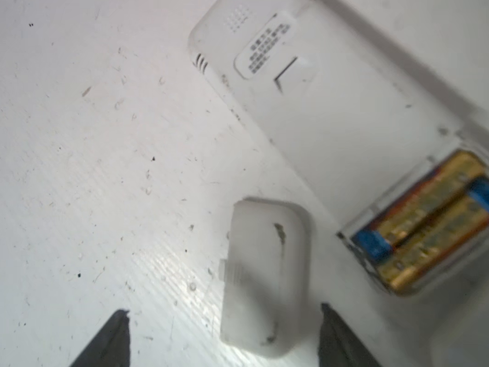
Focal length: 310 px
Q: To line up with the white remote, should the gripper sidestep left or right? Answer in JSON.
A: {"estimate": "right"}
Q: As seen in the picture, which way should the gripper move horizontally to make room between itself and the small white cover located at <265, 274>? Answer in JSON.
A: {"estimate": "left"}
Q: Determine whether the small white cover located at <265, 274> is down or up from the white remote in the image. Answer in JSON.
A: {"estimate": "down"}
